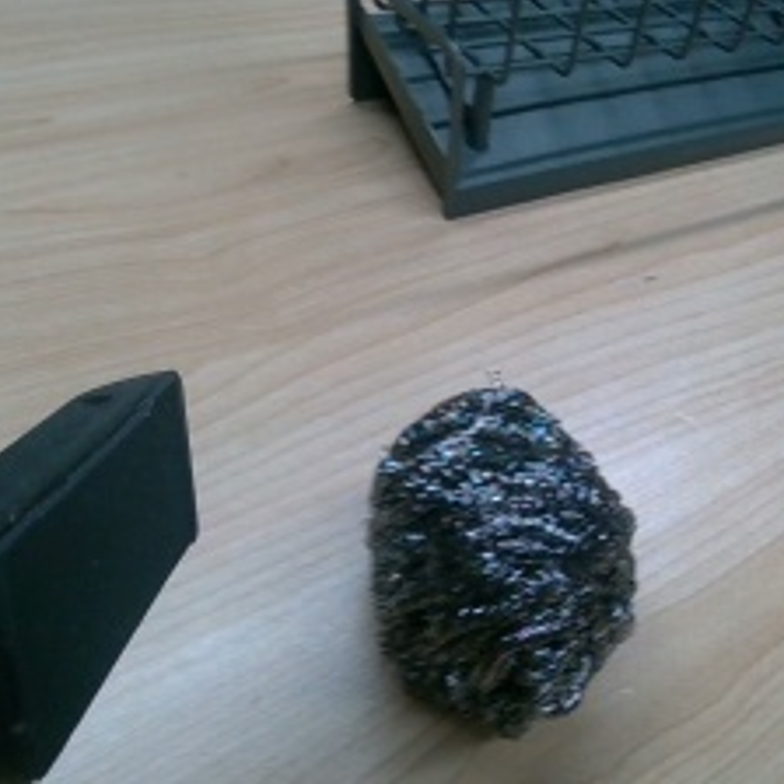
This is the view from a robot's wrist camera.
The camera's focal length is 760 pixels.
Prompt: From this photo, how wide is the scourer at 502,558?
Response: about 5.3 cm

Prompt: From the camera, how far is the scourer at 502,558?
Response: about 13.1 cm

